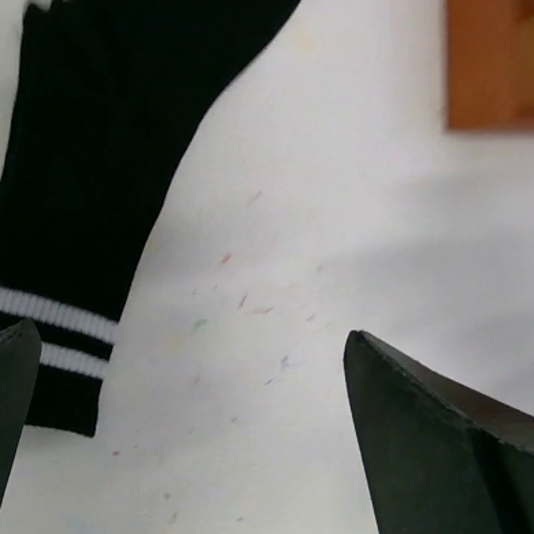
**To centre the striped cuff located at x=78, y=337 in a zoomed-in view, which direction should the image itself be dragged, right or left? Return JSON.**
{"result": "right"}

**A graduated filter darkens the photo progressively toward its bottom edge. Which of the black sock located at x=129, y=59 or the striped cuff located at x=78, y=337 gets darkened more? Return JSON.**
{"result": "the striped cuff"}

**Is it false that the striped cuff located at x=78, y=337 sits left of the photo's centre? Return JSON.**
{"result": "no"}

**If you scatter-plot the objects' pixel coordinates on matplotlib's default y-up axes without inverting them, which of the black sock located at x=129, y=59 or the striped cuff located at x=78, y=337 is plotted lower? Return JSON.**
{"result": "the black sock"}

**Suppose the robot wants the black sock located at x=129, y=59 to leave its view as fast as possible. Should it rotate the camera right or left? Return JSON.**
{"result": "right"}

